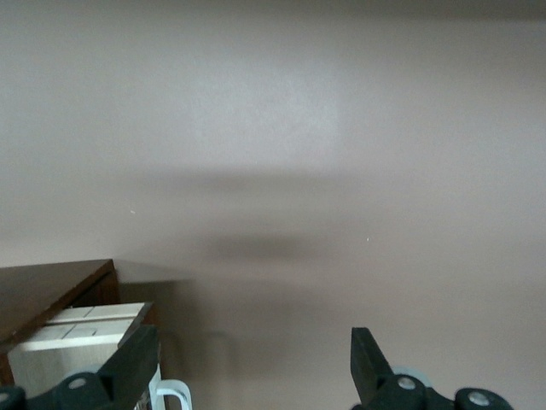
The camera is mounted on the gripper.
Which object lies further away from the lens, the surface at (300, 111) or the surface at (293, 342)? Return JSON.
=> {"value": "surface at (293, 342)"}
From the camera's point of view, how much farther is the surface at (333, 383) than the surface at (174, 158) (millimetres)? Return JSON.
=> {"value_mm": 84}
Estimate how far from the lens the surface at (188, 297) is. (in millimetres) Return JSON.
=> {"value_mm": 488}
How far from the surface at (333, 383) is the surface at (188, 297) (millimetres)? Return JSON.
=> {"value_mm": 270}
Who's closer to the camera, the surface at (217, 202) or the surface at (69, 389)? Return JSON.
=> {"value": "surface at (69, 389)"}
